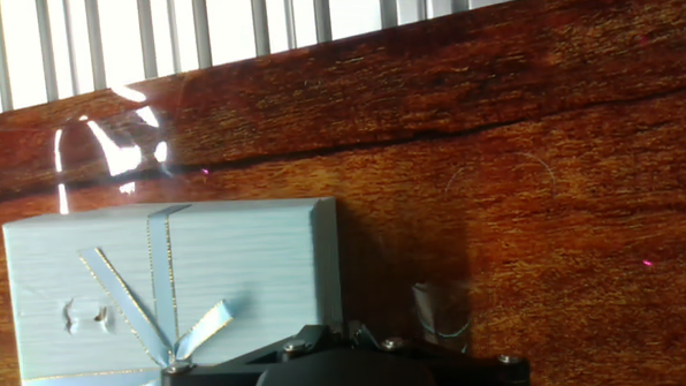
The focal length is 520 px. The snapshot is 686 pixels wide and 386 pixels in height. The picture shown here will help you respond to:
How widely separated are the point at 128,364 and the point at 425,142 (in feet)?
0.632

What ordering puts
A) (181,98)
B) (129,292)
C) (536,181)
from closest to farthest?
(129,292)
(536,181)
(181,98)

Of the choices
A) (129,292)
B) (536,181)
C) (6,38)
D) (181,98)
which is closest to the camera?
(129,292)

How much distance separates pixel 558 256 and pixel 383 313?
0.106 m

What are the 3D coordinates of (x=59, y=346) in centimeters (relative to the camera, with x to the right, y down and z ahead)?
(-13.9, 7.5, 26.1)

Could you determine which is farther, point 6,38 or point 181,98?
point 6,38

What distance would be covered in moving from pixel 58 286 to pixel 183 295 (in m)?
0.068

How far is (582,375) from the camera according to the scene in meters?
0.287

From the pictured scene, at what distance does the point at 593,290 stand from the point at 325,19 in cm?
21.6

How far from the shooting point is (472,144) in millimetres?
290

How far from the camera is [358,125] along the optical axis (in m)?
0.307

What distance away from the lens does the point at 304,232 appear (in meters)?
0.245

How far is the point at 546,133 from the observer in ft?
0.915

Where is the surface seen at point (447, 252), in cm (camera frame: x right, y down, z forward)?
(6.0, 3.5, 30.0)

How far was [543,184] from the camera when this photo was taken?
0.282 metres

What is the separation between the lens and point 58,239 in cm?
25.7

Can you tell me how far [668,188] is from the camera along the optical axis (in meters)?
0.266

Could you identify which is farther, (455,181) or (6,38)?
(6,38)

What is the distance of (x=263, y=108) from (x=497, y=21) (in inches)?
5.75

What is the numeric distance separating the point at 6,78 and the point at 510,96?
0.345 m

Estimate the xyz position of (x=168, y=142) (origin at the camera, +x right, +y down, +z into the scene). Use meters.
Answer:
(-0.114, -0.033, 0.343)

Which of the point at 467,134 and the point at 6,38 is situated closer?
the point at 467,134

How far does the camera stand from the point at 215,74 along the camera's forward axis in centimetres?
32.8
